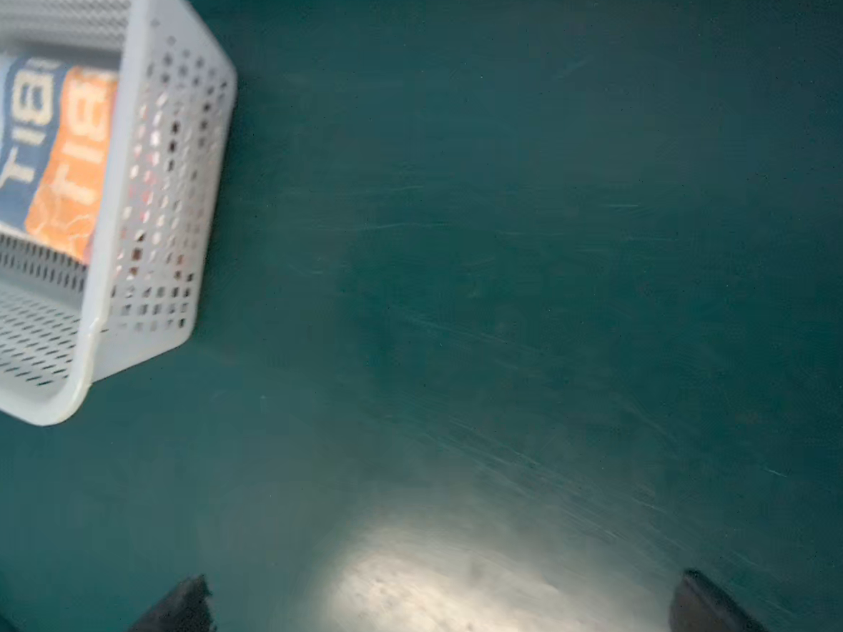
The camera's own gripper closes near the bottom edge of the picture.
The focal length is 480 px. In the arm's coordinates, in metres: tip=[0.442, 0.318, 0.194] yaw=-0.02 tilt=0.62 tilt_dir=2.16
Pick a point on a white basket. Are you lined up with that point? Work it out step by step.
White basket: pixel (18, 323)
Going straight down, the gripper lands at: (551, 444)
Offset right in the image ≈ -0.363 m
Offset up in the image ≈ 0.066 m
Image right, in the arm's axes = (cos(yaw), sin(yaw)) = (cos(-0.02), sin(-0.02)) = (1.000, -0.020)
Image up, in the arm's axes = (-sin(yaw), cos(yaw)) = (0.020, 1.000)
Move = offset right × image right + offset up × image up = -0.363 × (1.000, -0.020) + 0.066 × (0.020, 1.000) = (-0.362, 0.073) m
Goal = tip + move = (0.442, 0.318) + (-0.362, 0.073) = (0.080, 0.391) m
Distance to move = √((-0.362)² + 0.073²) = 0.369 m
Lined up (within 0.02 m)? 0.369 ≥ 0.02, so no
